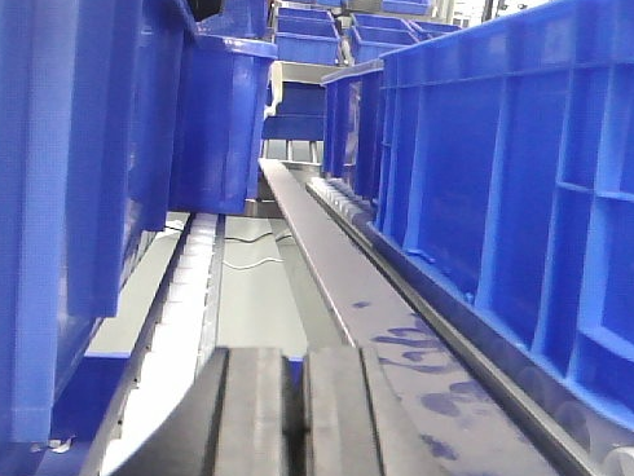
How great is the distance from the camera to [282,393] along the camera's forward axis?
0.300 ft

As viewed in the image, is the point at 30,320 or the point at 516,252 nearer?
the point at 30,320

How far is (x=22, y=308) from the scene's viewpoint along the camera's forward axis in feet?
0.618

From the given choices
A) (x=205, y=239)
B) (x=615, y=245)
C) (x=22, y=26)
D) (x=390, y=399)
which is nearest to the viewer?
(x=390, y=399)

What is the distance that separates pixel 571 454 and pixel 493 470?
1.33 inches

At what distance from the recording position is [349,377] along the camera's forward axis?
0.311ft

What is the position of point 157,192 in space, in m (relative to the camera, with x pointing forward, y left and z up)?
(0.505, 0.128, 0.037)

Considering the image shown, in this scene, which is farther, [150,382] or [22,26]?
[150,382]

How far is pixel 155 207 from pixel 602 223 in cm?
35.7

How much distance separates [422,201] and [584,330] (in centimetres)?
22.2

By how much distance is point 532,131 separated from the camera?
0.304 meters

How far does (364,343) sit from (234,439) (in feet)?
0.860

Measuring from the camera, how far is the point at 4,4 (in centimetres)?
15.5

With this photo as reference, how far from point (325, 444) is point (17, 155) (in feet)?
0.445

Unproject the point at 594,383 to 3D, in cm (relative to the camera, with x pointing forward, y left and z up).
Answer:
(25.3, -10.5, -5.5)

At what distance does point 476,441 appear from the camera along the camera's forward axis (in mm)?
253

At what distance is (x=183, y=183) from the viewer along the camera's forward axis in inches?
25.86

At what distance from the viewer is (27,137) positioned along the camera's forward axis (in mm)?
179

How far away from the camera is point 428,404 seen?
0.909 ft

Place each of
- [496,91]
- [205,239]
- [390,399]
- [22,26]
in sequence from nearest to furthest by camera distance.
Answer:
[390,399] → [22,26] → [496,91] → [205,239]

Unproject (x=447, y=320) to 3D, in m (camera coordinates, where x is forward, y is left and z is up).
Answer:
(0.372, -0.074, -0.047)

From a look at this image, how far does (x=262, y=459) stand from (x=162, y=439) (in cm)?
1.3
